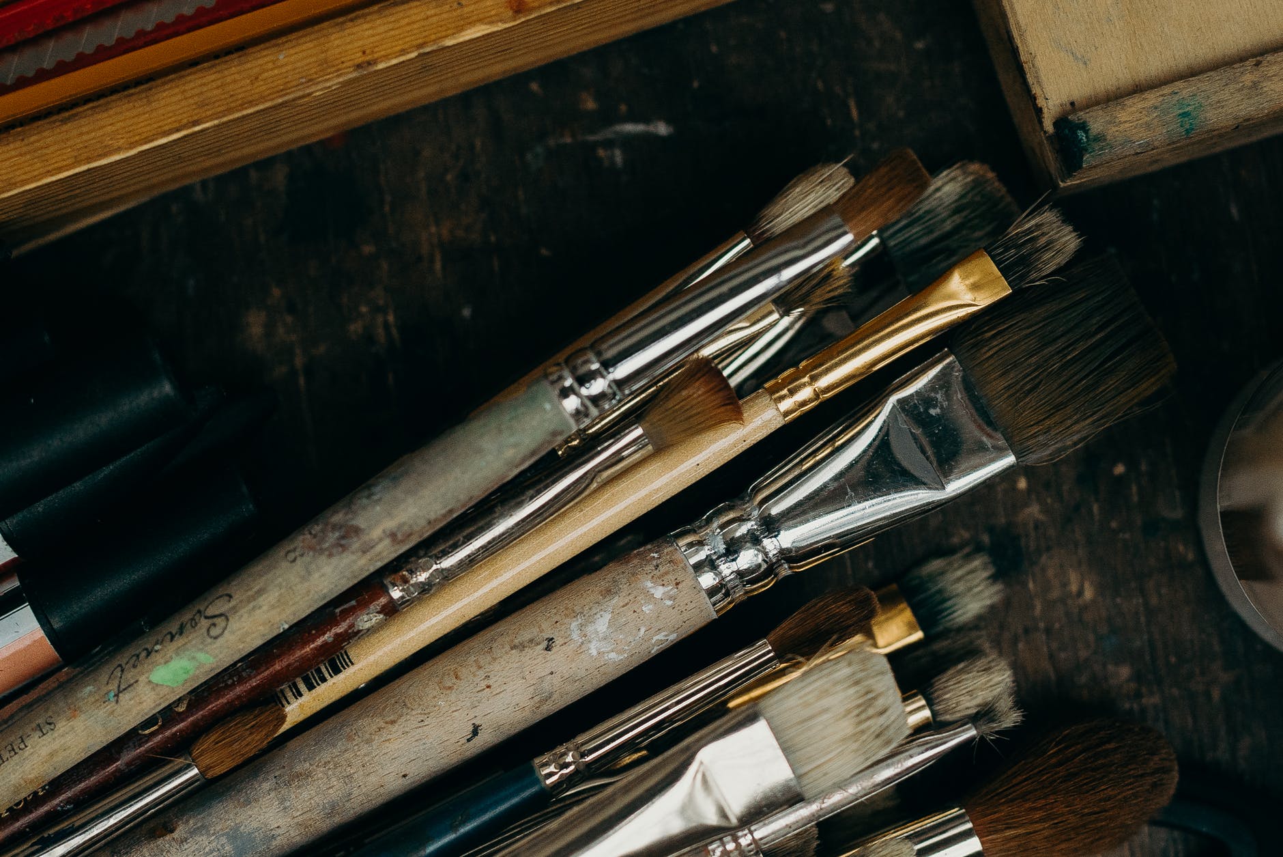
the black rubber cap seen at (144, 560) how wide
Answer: 1.8 centimetres.
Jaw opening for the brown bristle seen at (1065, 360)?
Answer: 2.9 centimetres.
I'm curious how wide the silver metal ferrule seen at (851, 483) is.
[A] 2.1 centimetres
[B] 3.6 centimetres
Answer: [A] 2.1 centimetres
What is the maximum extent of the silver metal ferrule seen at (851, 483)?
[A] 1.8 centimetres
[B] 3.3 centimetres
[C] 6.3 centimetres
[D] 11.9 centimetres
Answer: [C] 6.3 centimetres
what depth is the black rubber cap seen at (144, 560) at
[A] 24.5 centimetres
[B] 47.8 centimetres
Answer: [A] 24.5 centimetres
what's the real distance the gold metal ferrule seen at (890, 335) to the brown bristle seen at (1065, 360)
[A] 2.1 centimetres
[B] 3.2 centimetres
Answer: [B] 3.2 centimetres
